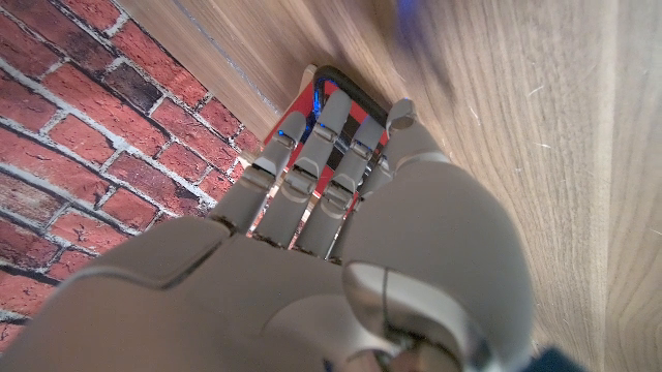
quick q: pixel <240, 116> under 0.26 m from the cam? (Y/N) N
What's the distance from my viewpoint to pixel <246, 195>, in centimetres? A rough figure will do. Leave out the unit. 11
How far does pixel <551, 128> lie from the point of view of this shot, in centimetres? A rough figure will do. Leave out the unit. 13
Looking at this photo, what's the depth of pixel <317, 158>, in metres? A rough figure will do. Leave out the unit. 0.13
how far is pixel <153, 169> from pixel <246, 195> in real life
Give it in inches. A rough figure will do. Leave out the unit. 22
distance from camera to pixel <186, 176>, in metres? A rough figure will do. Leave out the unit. 0.56
